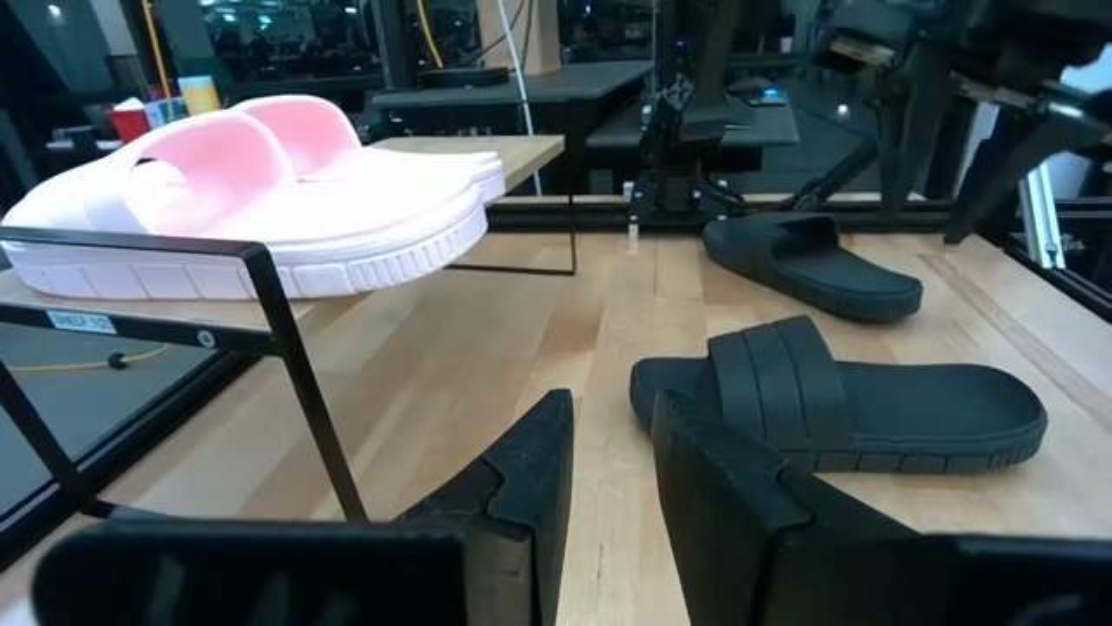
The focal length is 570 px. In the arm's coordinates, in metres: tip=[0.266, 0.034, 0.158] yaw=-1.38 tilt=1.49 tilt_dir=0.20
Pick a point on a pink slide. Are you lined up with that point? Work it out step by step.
Pink slide: pixel (357, 235)
Where the gripper would land, going straight down: below the picture
Offset right in the picture: about -0.091 m
Offset up in the picture: about 0.121 m
Picture right, in the arm's axes = (cos(yaw), sin(yaw)) = (cos(-1.38), sin(-1.38)) = (0.190, -0.982)
Picture up, in the arm's axes = (-sin(yaw), cos(yaw)) = (0.982, 0.190)
Move = offset right * picture right + offset up * picture up = -0.091 * (0.190, -0.982) + 0.121 * (0.982, 0.190) = (0.102, 0.112) m
New position = tip + move = (0.266, 0.034) + (0.102, 0.112) = (0.368, 0.146) m
Length of the move = sqrt(0.102^2 + 0.112^2) = 0.151 m
Lined up (within 0.02 m)? 0.151 >= 0.02, so no
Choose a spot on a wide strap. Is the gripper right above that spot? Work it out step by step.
Wide strap: pixel (777, 372)
Where the gripper would land, going straight down: below the picture
Offset right in the picture: about 0.111 m
Offset up in the picture: about 0.197 m
Picture right, in the arm's axes = (cos(yaw), sin(yaw)) = (cos(-1.38), sin(-1.38)) = (0.190, -0.982)
Picture up, in the arm's axes = (-sin(yaw), cos(yaw)) = (0.982, 0.190)
Move = offset right * picture right + offset up * picture up = 0.111 * (0.190, -0.982) + 0.197 * (0.982, 0.190) = (0.215, -0.072) m
New position = tip + move = (0.266, 0.034) + (0.215, -0.072) = (0.481, -0.038) m
Length of the move = sqrt(0.215^2 + (-0.072)^2) = 0.227 m
Lined up (within 0.02 m)? 0.227 >= 0.02, so no
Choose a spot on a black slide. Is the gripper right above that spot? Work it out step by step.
Black slide: pixel (847, 416)
Where the gripper would land, going straight down: below the picture
Offset right in the picture: about 0.143 m
Offset up in the picture: about 0.171 m
Picture right, in the arm's axes = (cos(yaw), sin(yaw)) = (cos(-1.38), sin(-1.38)) = (0.190, -0.982)
Picture up, in the arm's axes = (-sin(yaw), cos(yaw)) = (0.982, 0.190)
Move = offset right * picture right + offset up * picture up = 0.143 * (0.190, -0.982) + 0.171 * (0.982, 0.190) = (0.195, -0.108) m
New position = tip + move = (0.266, 0.034) + (0.195, -0.108) = (0.461, -0.074) m
Length of the move = sqrt(0.195^2 + (-0.108)^2) = 0.223 m
Lined up (within 0.02 m)? 0.223 >= 0.02, so no
